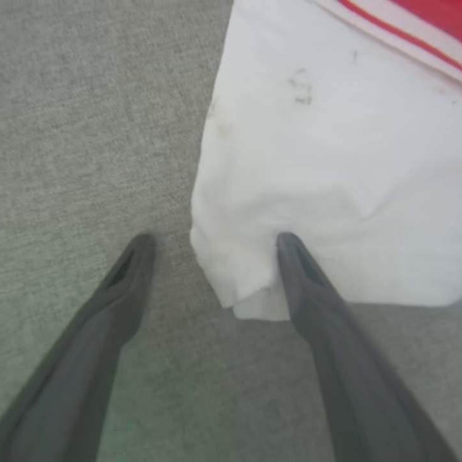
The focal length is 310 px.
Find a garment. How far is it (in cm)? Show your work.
Location: (371, 154)
Edge pixels: (415, 47), (415, 304)
Size in the image = 304 − 47 = 257 px
Actual size ≈ 8.8 cm
Depth = focal length × actual size ÷ size in the image = 310 × 8.8 ÷ 257 = 10.6 cm
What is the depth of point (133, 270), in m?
0.084
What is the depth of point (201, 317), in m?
0.095
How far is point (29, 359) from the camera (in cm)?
9.0
